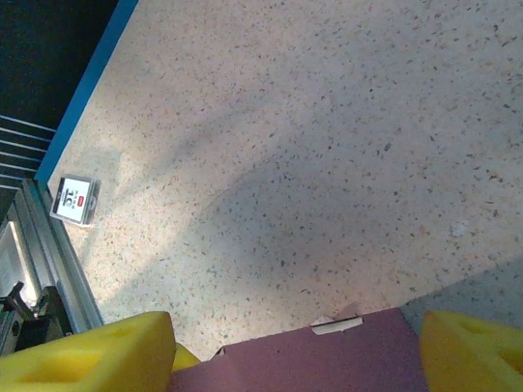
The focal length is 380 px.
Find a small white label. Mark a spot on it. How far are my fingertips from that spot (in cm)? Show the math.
Where the fingertips would meet: at (296, 329), depth ~ 9.3 cm
Small white label: at (74, 200), depth ~ 43.9 cm
Forward = object depth - fingertip depth = 43.9 - 9.3 = 34.6 cm
Right of the fingertips ~ -25.3 cm
Down from the fingertips ~ -2.2 cm
Straight-line distance = sqrt(forward**2 + right**2 + down**2) = sqrt(34.6**2 + (-25.3)**2 + (-2.2)**2) = 42.9 cm
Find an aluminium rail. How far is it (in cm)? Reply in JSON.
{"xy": [38, 263], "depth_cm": 49.0}
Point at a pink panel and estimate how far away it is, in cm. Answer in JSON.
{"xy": [308, 374], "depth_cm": 12.7}
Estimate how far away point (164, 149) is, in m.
0.370
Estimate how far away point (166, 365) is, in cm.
8.9
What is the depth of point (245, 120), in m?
0.310
